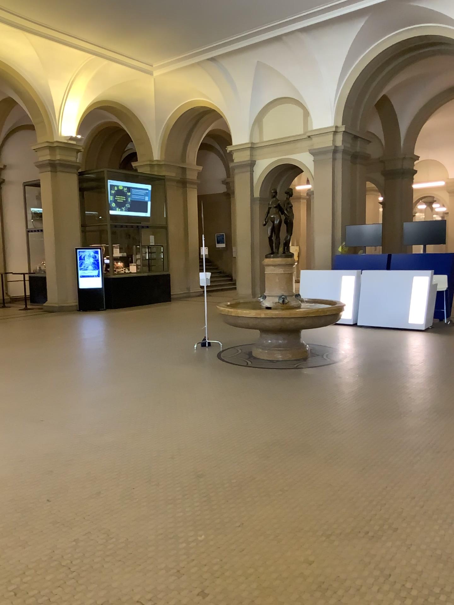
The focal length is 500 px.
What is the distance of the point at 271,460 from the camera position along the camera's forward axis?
3807 millimetres

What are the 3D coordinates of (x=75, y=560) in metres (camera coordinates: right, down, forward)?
(-0.79, 1.38, 2.63)

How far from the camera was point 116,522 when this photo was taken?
2.98 metres

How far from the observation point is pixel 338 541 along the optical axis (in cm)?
274

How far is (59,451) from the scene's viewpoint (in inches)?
160

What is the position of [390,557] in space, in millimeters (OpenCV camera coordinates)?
(845, 1349, 2588)

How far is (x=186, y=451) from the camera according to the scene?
4.02 metres

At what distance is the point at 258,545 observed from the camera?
2717 millimetres

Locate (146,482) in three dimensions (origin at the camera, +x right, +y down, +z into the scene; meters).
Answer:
(-0.55, 1.30, 3.50)

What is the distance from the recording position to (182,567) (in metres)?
2.56

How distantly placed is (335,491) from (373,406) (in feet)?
5.85

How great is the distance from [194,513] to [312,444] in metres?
1.37

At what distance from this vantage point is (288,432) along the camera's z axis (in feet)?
14.3

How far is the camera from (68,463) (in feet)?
12.6
